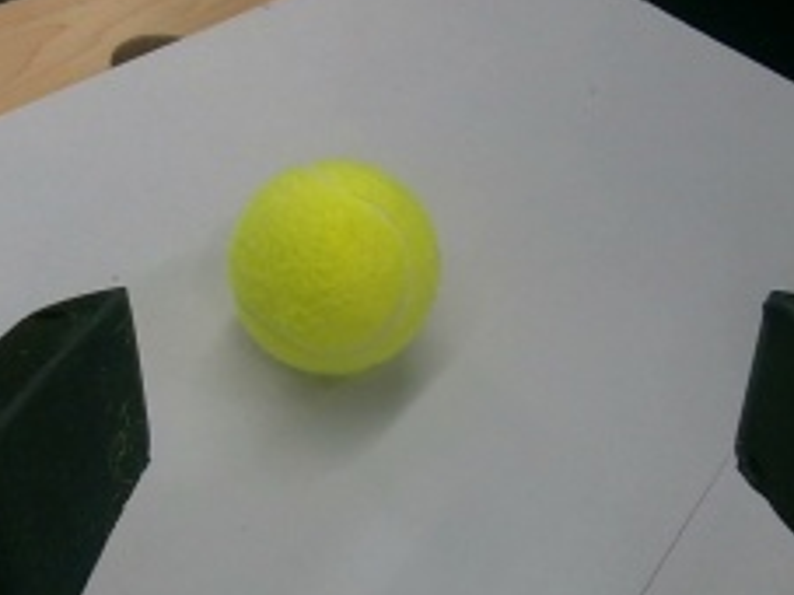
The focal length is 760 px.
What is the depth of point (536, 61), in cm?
39.8
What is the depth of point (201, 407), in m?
0.240
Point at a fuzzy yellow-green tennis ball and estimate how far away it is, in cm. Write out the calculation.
Pixel: (337, 264)
Edge pixels: (335, 162), (335, 372)
Size in the image = 372 - 162 = 210 px
Real size: about 6.1 cm
Distance from the camera = focal length * real size / size in the image = 760 * 6.1 / 210 = 22.1 cm
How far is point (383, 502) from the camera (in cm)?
23.2
